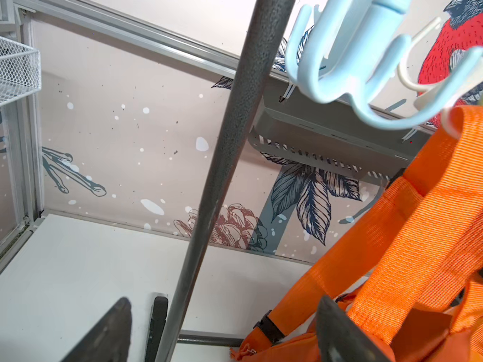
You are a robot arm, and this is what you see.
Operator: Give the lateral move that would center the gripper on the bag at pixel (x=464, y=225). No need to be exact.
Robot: 16 cm right
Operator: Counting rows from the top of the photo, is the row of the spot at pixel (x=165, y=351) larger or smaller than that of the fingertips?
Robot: larger
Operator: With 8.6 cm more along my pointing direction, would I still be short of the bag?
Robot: no
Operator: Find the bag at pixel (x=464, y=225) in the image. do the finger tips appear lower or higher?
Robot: lower
